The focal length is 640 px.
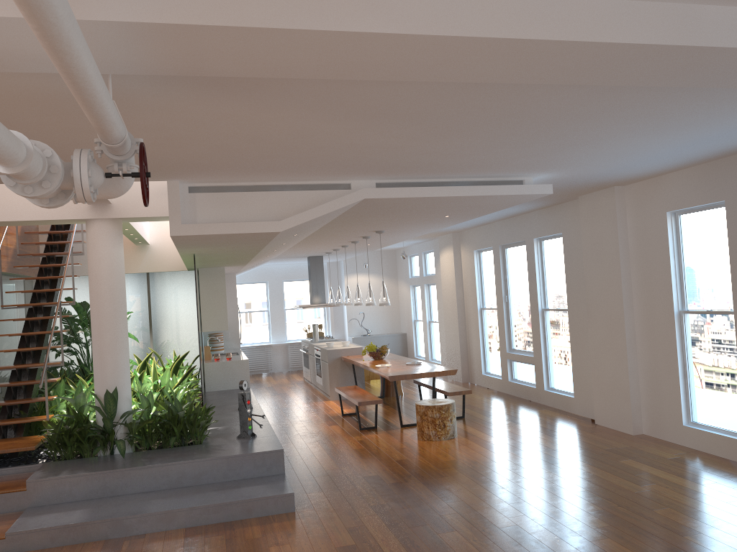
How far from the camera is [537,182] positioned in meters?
6.33

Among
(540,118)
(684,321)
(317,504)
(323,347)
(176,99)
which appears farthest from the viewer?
(323,347)

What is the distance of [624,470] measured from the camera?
5.65 metres

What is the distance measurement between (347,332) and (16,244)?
7.89 metres

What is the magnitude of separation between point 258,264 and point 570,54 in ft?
34.4

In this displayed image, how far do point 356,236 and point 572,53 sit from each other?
6.45 meters

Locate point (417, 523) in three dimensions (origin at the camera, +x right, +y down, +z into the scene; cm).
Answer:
(36, 182, 468)

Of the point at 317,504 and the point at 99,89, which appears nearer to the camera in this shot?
the point at 99,89

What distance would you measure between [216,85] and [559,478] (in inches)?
173

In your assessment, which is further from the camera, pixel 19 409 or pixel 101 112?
pixel 19 409

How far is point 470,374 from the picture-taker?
11.4 meters

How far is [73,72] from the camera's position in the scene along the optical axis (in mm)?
1767

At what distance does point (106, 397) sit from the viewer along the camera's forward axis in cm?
578

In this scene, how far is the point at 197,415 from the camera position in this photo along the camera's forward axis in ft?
19.9

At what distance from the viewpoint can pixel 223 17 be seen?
2.11m

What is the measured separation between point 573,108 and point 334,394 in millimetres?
7560

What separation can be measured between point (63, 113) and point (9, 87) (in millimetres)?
421

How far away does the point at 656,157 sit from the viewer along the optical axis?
5394 mm

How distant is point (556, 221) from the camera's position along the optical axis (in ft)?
27.4

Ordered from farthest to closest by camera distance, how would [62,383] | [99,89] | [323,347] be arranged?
[323,347]
[62,383]
[99,89]

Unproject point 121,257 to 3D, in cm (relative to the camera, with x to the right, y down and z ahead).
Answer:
(-237, -18, 613)

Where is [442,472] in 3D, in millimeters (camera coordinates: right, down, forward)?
(687, 1833, 5944)

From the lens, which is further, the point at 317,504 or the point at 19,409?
the point at 19,409
